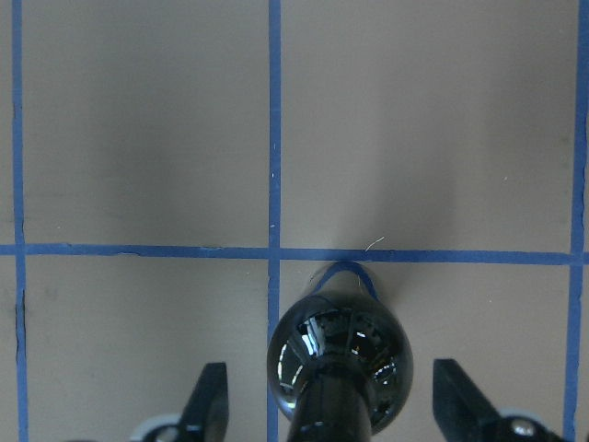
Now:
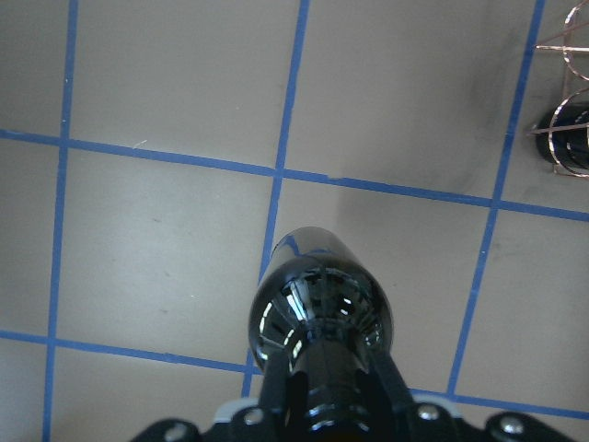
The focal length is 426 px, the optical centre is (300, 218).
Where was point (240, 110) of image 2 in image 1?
[510, 181]
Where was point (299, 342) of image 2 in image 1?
moved
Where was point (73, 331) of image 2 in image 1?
out of view
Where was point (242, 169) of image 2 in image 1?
[522, 261]
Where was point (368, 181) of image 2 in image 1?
out of view
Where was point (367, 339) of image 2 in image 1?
moved
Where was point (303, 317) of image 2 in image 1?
moved
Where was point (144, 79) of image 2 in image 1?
[373, 159]
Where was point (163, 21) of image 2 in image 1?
[392, 83]
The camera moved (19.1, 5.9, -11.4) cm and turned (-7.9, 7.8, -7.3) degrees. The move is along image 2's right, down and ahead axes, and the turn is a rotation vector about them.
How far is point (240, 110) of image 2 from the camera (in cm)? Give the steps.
Match in image 1: (510, 181)
Lens distortion: small
Without the rotation = (510, 181) rotated by (7.9, -7.8, 7.3) degrees = (451, 147)
Shift in x = 451 − 240 = 211 px
Pixels from centre = 451 − 300 = 151 px
Depth = (focal length × move right − pixels from centre × move ahead) ÷ shift = (426 × 19.1 − 151 × (-11.4)) ÷ 211 = (8136.6 − (-1721.4)) ÷ 211 = 9858 ÷ 211 = 46.7 cm
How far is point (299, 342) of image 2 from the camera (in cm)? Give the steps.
Match in image 1: it moved, so can't triangulate
Depth by eye ≈ 17.0 cm
